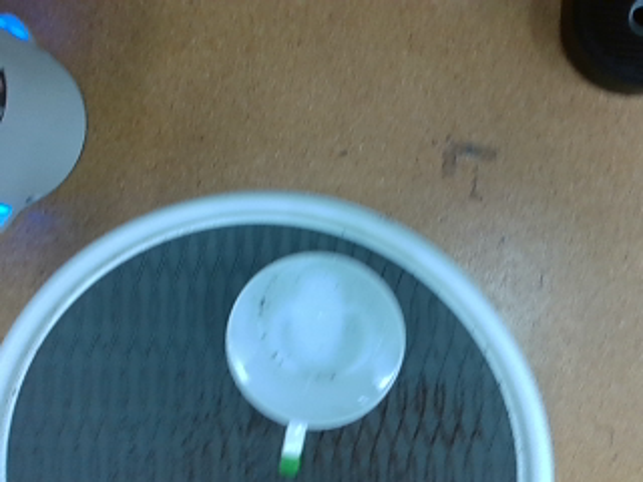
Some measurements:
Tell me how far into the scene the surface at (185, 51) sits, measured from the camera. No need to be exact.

about 21 inches

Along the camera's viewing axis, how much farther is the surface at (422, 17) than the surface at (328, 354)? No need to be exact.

about 8 inches

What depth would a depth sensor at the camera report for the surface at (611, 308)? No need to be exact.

about 20 inches

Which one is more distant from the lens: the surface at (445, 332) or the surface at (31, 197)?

the surface at (31, 197)

